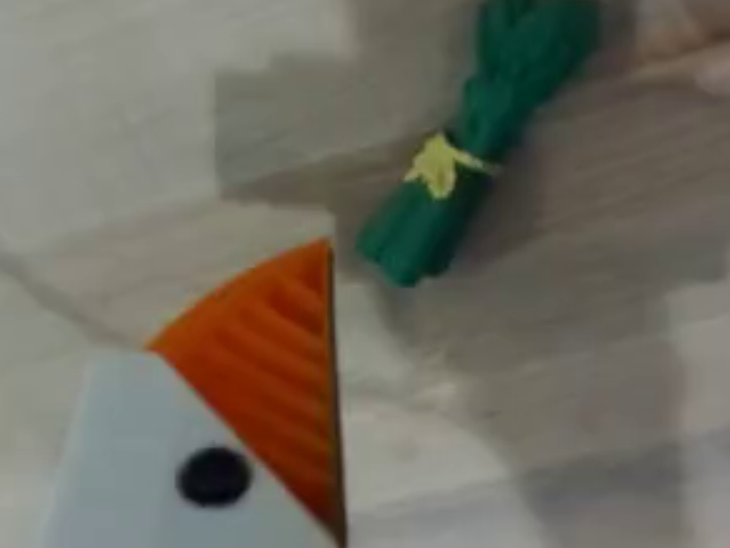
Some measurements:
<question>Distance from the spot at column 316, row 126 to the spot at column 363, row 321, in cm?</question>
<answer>It's about 7 cm.</answer>
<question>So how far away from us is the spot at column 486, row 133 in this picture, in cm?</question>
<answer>Its depth is about 26 cm.</answer>
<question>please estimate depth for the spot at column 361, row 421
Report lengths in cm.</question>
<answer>Maybe 31 cm.</answer>
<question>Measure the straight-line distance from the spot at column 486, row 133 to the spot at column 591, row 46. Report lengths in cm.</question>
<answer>~4 cm</answer>
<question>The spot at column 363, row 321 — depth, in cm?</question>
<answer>Somewhere near 30 cm.</answer>
